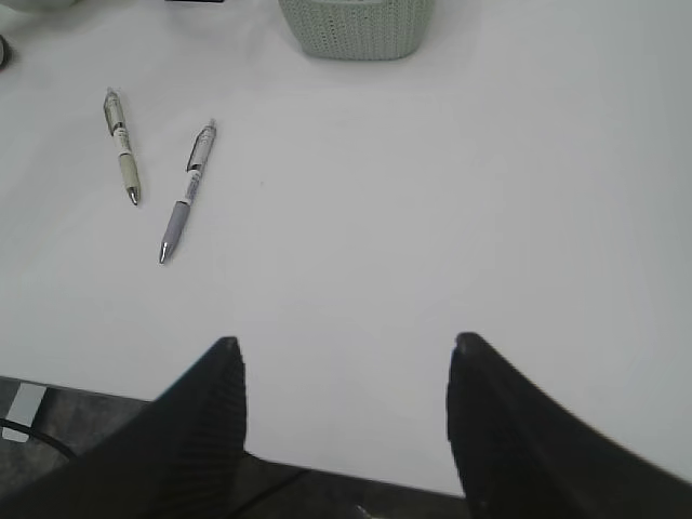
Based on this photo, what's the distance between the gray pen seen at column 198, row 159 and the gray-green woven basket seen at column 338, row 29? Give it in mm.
About 172 millimetres
